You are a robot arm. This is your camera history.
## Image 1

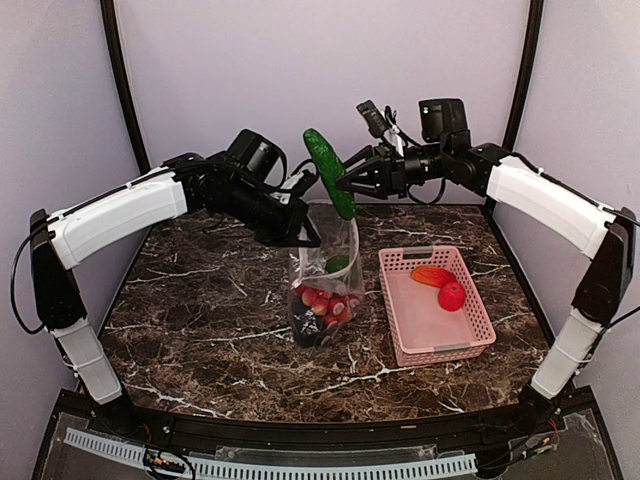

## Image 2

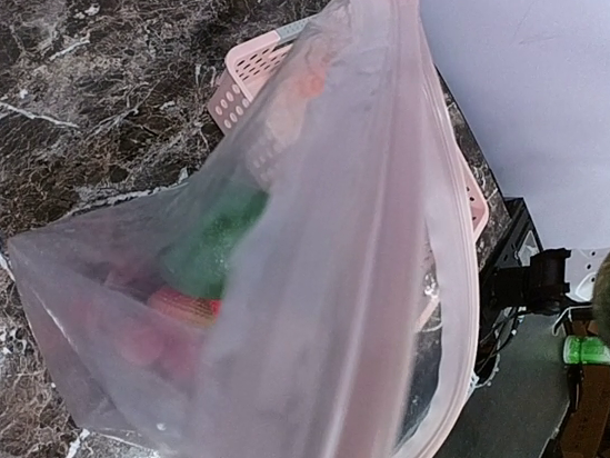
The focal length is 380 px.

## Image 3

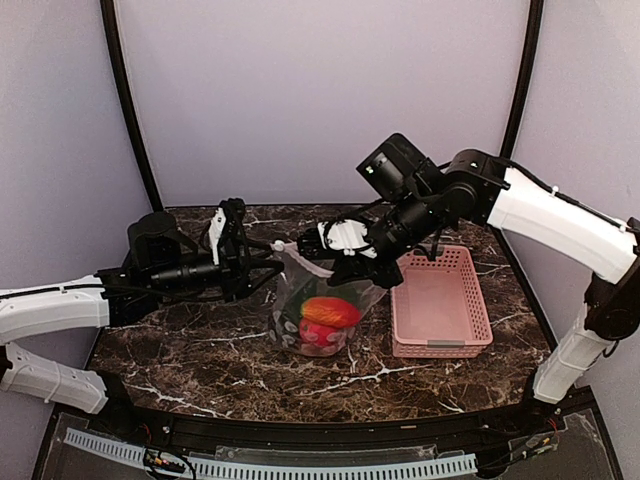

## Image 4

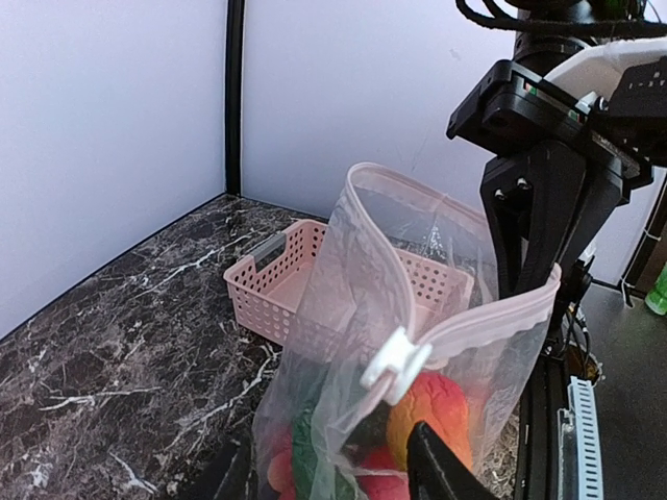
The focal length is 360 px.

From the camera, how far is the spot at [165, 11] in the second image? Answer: 330 mm.
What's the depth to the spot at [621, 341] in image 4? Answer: 485 mm.
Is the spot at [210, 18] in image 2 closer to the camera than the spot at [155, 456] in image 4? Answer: No.
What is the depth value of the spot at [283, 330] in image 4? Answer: 441 mm.
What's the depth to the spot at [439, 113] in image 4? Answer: 664 mm.
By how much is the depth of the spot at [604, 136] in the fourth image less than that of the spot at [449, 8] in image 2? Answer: 417 mm.
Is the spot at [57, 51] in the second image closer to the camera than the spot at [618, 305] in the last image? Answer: Yes.
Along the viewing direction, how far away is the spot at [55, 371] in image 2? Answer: 243 mm.
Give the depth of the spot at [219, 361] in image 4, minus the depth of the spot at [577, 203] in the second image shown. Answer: -162 mm.
